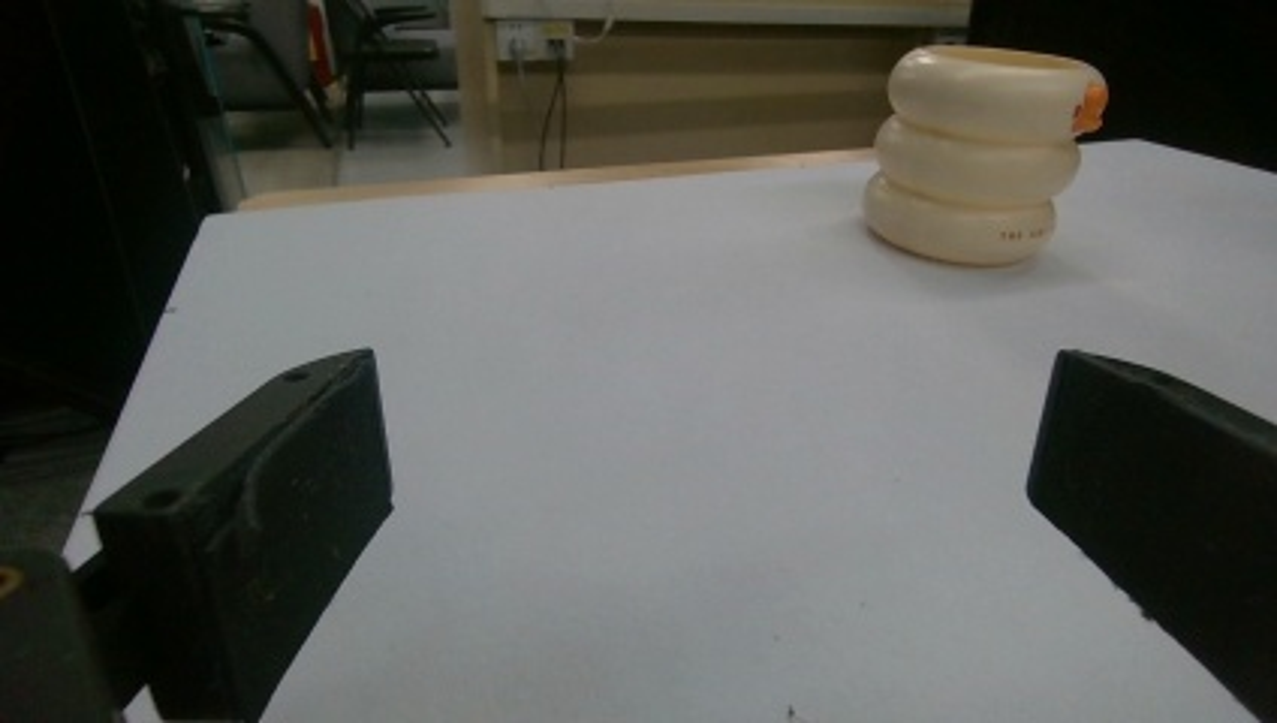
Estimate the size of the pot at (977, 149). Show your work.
Actual span ≈ 9.8 cm
Edge pixels: (880, 131), (1074, 175)
Span in the image = √((1074 − 880)² + (175 − 131)²) = 199 px
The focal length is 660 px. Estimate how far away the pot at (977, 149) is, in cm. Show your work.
Distance = focal length × actual span ÷ span in the image = 660 × 9.8 ÷ 199 = 32.5 cm
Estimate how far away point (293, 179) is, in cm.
261.3
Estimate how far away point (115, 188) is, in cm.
110.0
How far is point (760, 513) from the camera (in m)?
0.192
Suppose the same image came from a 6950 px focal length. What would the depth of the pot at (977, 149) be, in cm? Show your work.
Distance = focal length × actual span ÷ span in the image = 6950 × 9.8 ÷ 199 = 342.3 cm
